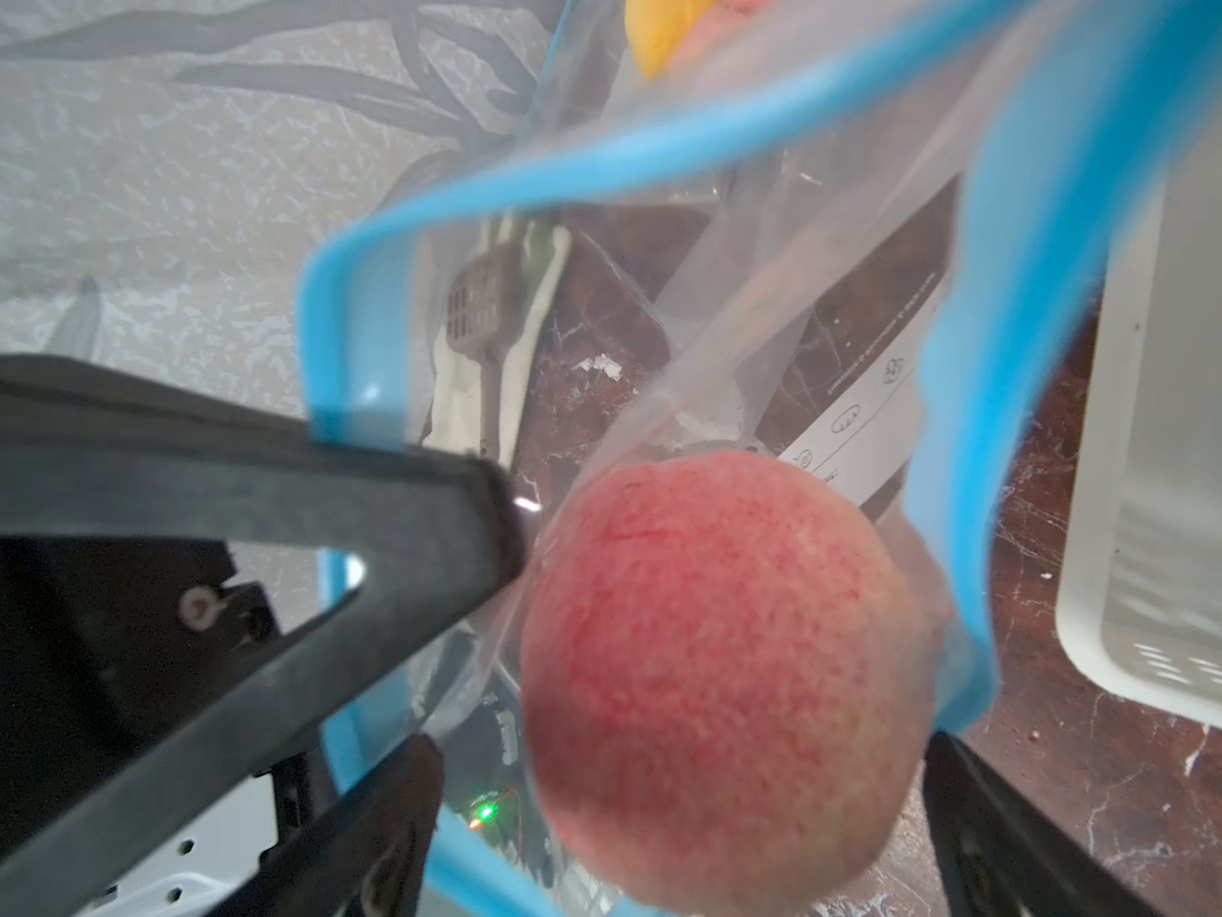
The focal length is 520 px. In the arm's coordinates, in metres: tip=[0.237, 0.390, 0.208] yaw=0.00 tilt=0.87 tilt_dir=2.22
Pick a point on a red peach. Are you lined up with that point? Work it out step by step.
Red peach: pixel (722, 682)
Where the gripper would land if lowered vertically: (679, 756)
Error right in the picture ≈ 0.016 m
Error up in the picture ≈ 0.015 m
Picture right, in the arm's axes = (cos(yaw), sin(yaw)) = (cos(0.00), sin(0.00)) = (1.000, 0.000)
Picture up, in the arm's axes = (-sin(yaw), cos(yaw)) = (0.000, 1.000)
Move = error right × picture right + error up × picture up = 0.016 × (1.000, 0.000) + 0.015 × (0.000, 1.000) = (0.016, 0.015) m
Target = tip + move = (0.237, 0.390) + (0.016, 0.015) = (0.253, 0.405) m
Distance to move = √(0.016² + 0.015²) = 0.022 m
Lined up (within 0.02 m)? 0.022 ≥ 0.02, so no
